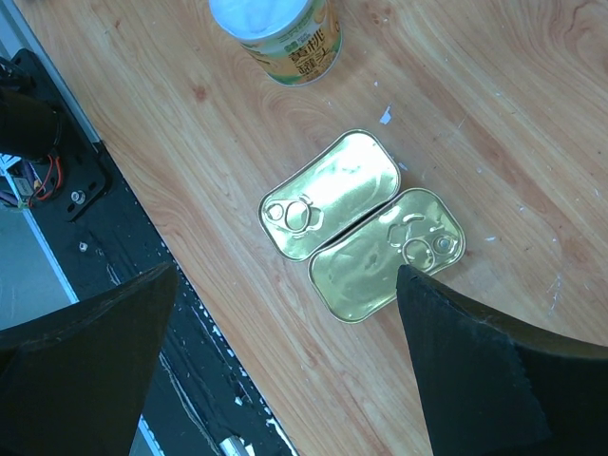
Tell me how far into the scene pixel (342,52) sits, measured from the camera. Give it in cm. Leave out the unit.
30.2
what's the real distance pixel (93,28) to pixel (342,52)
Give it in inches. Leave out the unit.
10.9
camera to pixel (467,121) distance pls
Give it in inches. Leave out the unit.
10.7
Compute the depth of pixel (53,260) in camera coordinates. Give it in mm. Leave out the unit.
393
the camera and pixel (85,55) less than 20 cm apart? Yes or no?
no
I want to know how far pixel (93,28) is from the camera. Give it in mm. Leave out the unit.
387
